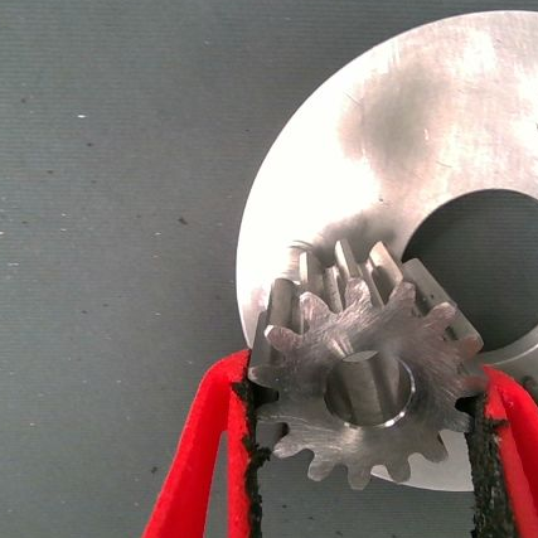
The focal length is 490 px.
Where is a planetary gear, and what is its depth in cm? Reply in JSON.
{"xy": [366, 349], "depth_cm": 8.3}
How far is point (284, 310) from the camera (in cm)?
8.8
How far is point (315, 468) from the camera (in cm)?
9.1
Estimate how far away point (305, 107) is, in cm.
11.7
